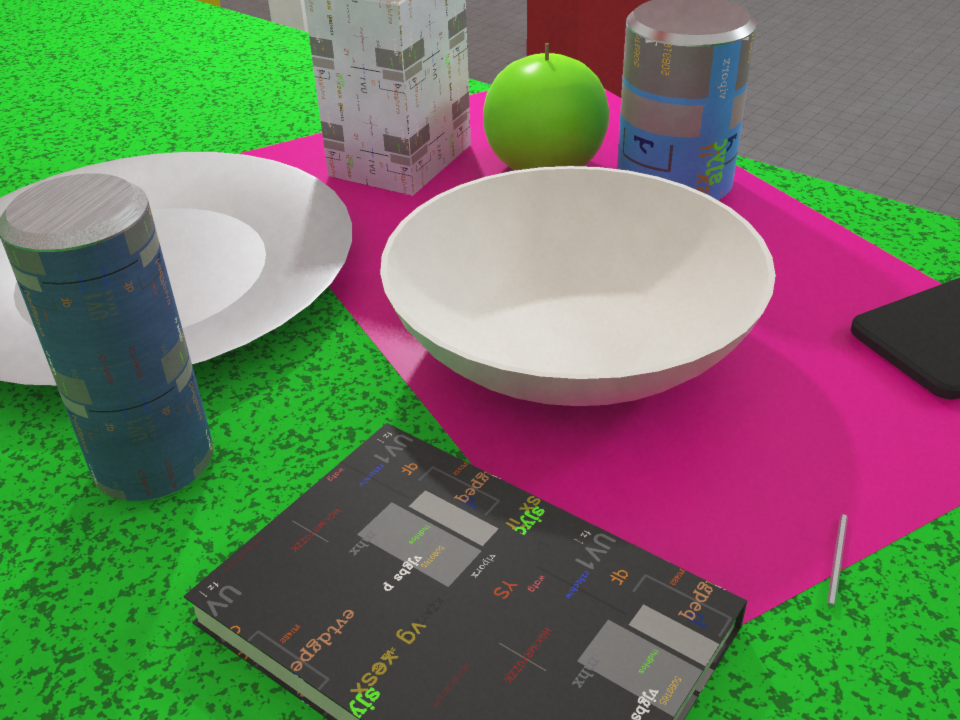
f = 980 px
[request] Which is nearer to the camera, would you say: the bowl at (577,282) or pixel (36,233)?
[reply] pixel (36,233)
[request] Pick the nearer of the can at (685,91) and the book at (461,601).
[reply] the book
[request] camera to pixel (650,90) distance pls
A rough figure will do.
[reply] ~56 cm
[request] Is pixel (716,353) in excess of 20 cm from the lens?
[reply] yes
